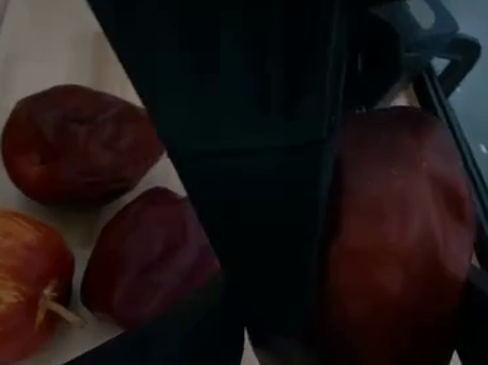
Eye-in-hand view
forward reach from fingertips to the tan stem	7.9 cm
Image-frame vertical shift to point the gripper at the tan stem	Down
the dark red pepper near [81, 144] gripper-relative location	13.2 cm left; 0.7 cm up; 12.9 cm forward
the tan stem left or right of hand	Left
